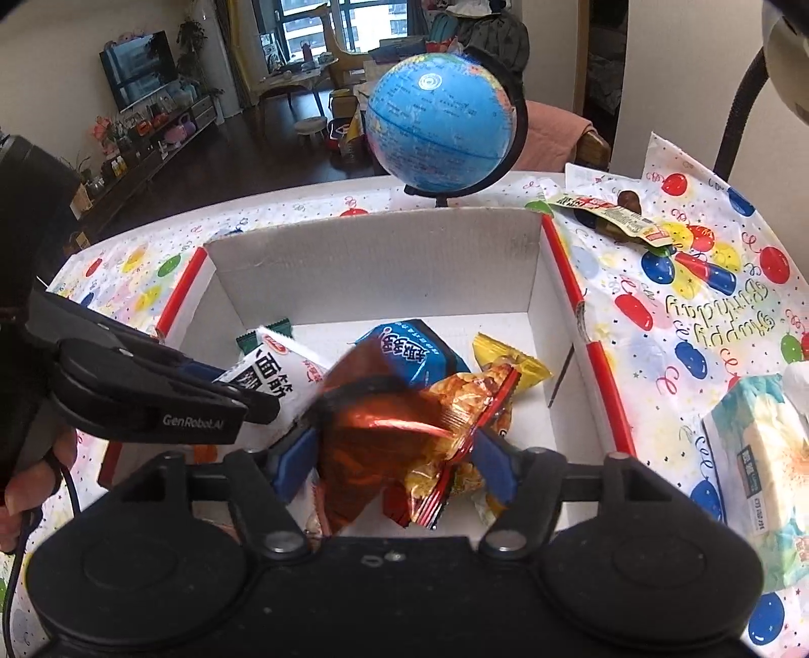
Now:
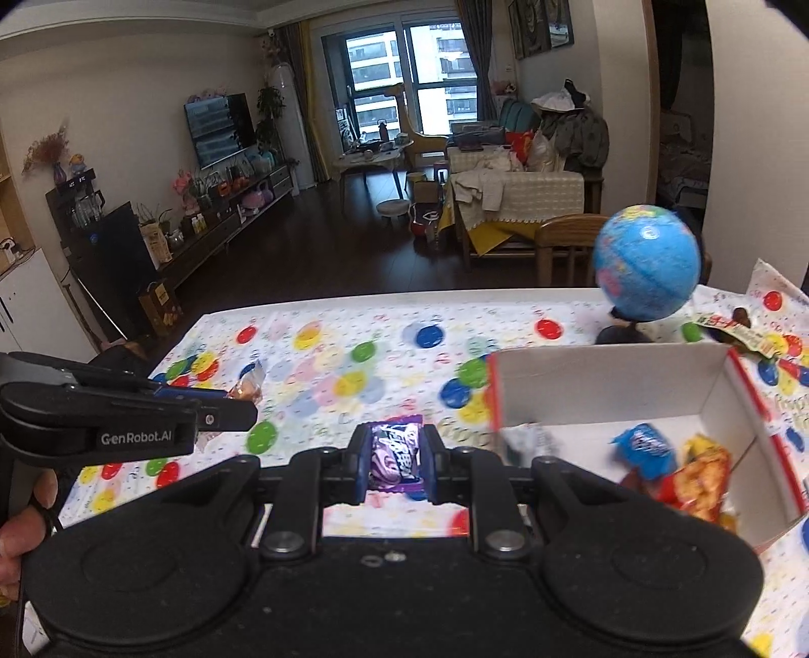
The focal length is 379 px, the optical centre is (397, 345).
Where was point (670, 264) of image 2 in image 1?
[437, 111]
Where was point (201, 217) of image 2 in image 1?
[121, 159]
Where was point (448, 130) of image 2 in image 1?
[377, 47]
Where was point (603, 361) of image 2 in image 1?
[338, 241]
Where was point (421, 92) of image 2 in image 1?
[353, 12]
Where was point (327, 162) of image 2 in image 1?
[251, 87]
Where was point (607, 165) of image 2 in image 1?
[527, 69]
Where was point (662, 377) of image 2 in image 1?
[436, 258]
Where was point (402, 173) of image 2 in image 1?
[326, 92]
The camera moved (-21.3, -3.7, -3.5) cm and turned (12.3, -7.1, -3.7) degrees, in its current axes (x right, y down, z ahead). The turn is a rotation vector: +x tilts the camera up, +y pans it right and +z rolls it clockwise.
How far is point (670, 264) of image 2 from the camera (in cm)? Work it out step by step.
Same point in image 1: (437, 111)
Lens distortion: too large to triangulate
Estimated depth: about 31.5 cm
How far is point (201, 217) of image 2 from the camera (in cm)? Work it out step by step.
Same point in image 1: (121, 159)
Lens distortion: too large to triangulate
Estimated depth: about 276.8 cm
